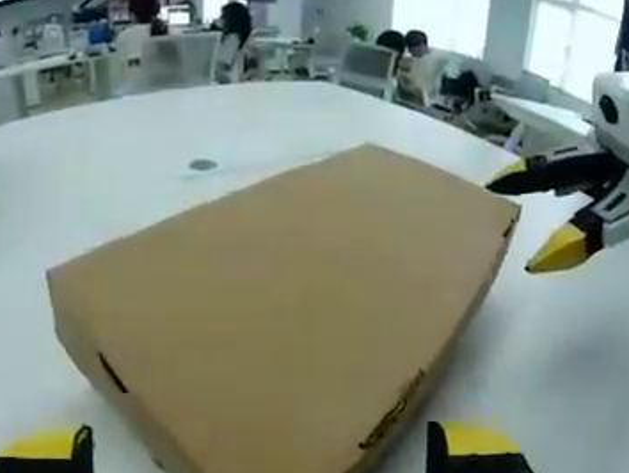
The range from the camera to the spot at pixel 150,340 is 5 in.
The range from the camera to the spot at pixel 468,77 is 159 in.
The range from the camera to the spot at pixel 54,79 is 161 in.
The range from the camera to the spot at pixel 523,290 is 13 in.
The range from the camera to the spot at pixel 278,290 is 6 in.
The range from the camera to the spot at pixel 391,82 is 112 in.
